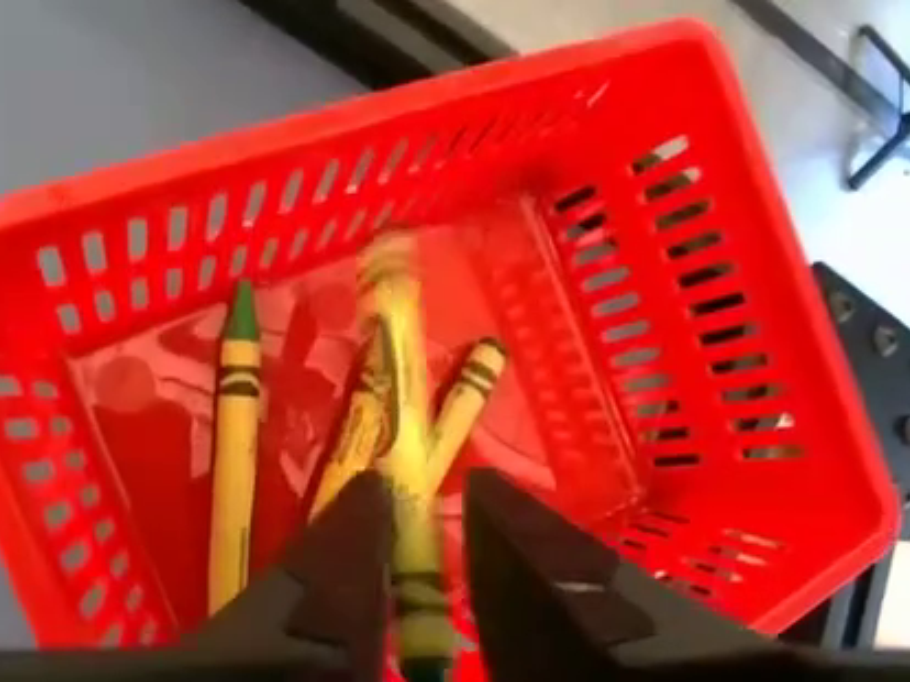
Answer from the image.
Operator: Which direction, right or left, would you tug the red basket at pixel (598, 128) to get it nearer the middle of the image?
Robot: left
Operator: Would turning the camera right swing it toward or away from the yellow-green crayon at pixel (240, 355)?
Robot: away from
